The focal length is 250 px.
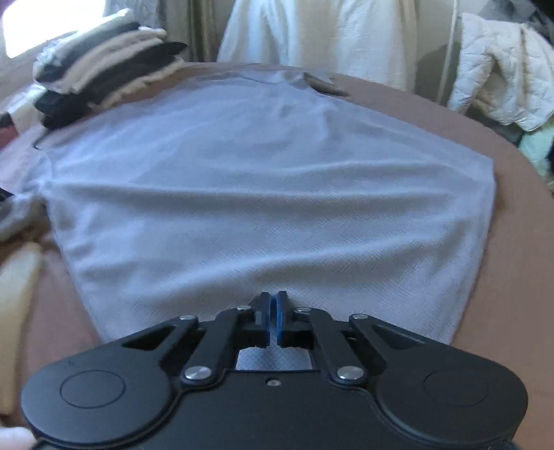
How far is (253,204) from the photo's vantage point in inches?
8.62

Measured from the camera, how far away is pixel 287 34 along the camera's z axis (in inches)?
31.60

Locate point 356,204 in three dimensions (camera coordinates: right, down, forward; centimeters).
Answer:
(7.4, -3.5, 21.8)

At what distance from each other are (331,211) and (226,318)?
0.499ft

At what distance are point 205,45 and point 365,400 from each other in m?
1.578

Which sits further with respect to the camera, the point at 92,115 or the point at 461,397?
the point at 92,115

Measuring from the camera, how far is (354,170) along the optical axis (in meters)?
0.251

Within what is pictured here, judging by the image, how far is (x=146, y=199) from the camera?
226mm

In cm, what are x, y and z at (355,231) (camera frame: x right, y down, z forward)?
(6.7, -0.9, 20.2)

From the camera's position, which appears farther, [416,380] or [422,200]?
[422,200]

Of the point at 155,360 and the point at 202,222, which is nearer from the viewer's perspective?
the point at 155,360

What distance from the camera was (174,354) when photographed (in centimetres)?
6.7

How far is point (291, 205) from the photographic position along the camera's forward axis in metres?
0.216

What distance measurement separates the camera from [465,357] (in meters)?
0.053

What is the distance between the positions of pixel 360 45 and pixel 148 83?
81.4 centimetres

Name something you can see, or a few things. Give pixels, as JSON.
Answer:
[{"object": "bedspread", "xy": [502, 277]}, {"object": "shirt", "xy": [260, 190]}]

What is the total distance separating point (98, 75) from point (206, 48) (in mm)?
932

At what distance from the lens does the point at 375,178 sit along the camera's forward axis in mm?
246
